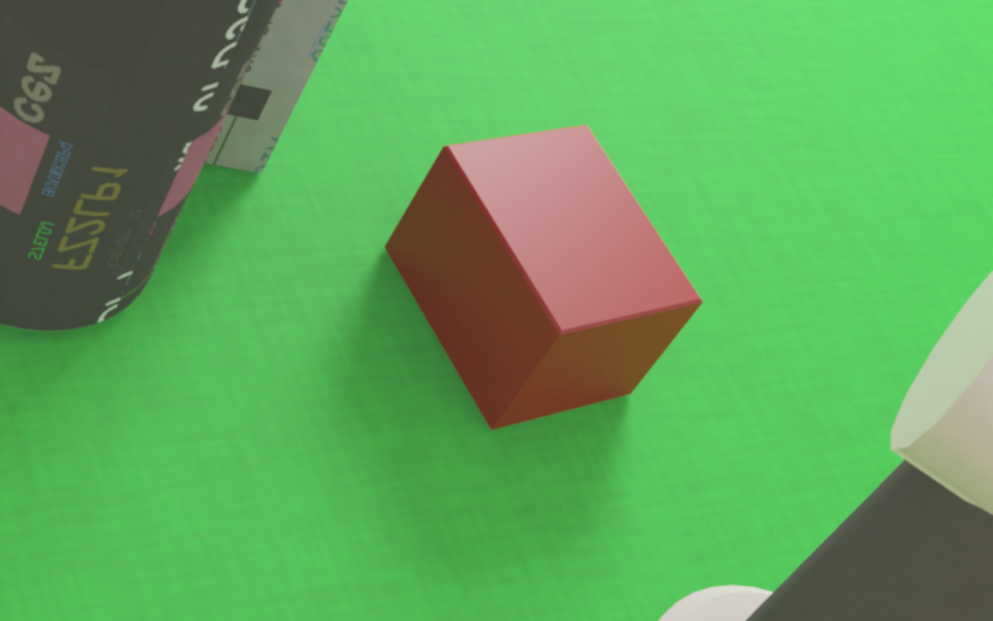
Q1. How far would I have to move to get from the box near <539, 273> to point <51, 123> in a straight line?
A1. Just about 133 millimetres.

Q2. Determine whether point <0, 614> or point <449, 510> is closer to the camera.
A2. The closer one is point <0, 614>.

Q3. How far is the box near <539, 273> from where the picture was taken?
A3. The camera is 504 millimetres from the box near <539, 273>.

